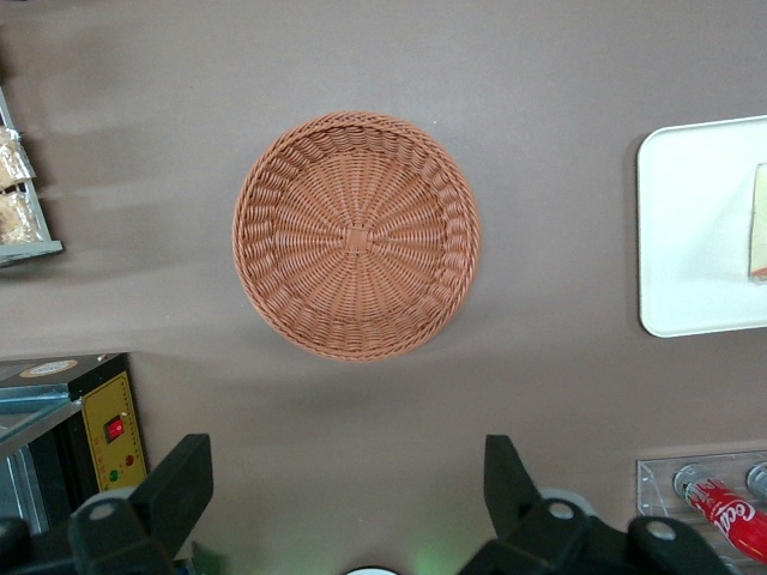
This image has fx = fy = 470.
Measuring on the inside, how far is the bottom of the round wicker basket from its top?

5 centimeters

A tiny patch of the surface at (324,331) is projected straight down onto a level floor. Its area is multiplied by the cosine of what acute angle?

52 degrees

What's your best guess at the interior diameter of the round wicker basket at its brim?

28 centimeters

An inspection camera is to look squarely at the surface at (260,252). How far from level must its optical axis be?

35 degrees

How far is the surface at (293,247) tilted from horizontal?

1 degree

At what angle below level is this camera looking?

80 degrees

